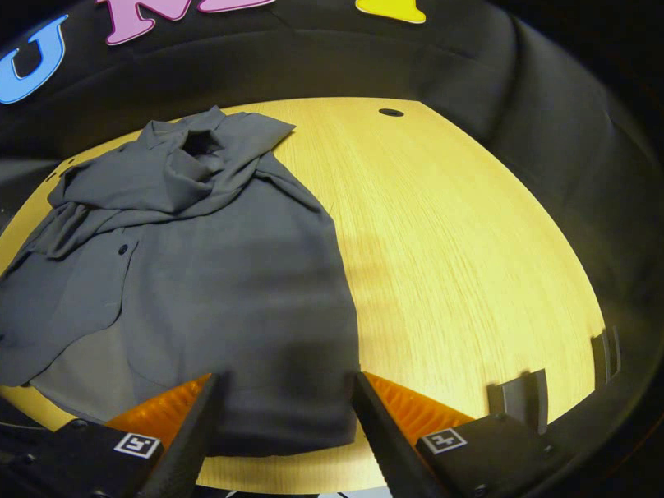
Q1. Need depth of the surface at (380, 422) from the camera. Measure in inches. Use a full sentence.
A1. From where the picture was taken, the surface at (380, 422) is about 3.4 in away.

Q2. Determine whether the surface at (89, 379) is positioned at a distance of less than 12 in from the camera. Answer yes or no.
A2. Yes.

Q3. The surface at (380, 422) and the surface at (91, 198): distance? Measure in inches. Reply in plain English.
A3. Straight-line distance, the surface at (380, 422) to the surface at (91, 198): 17.1 in.

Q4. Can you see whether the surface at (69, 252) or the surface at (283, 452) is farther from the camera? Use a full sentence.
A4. Looking at the surface at (69, 252) and the surface at (283, 452), the one further back is the surface at (69, 252).

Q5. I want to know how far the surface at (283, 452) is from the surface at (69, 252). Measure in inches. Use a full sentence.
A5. From the surface at (283, 452) to the surface at (69, 252) it is 15.5 in.

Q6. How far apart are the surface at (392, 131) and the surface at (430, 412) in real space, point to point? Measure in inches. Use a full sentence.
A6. The segment joining the surface at (392, 131) and the surface at (430, 412) has a length of 19.3 in.

